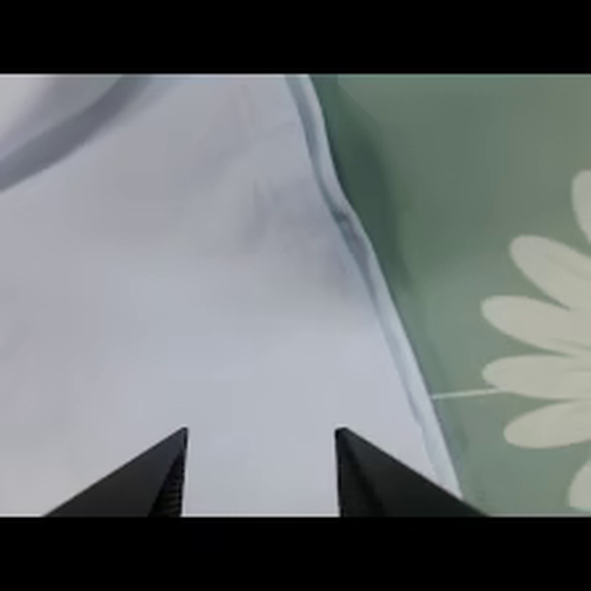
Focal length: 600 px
- How much deeper does pixel (346,212) sit in the image than pixel (386,470)?
- 4.4 cm
- Can you tell how far pixel (362,499) is from the camera?
- 16.4 cm
- Tell me the distance between the camera and pixel (178,468).
- 17.5 cm
- What's the as-the-crow-flies distance from pixel (386,470) to pixel (362,499)?
- 1.3 cm
- What distance separates pixel (386,494) from the camera?
- 14.6 cm
- Depth of pixel (428,497) from the viewer?
- 14.0 cm
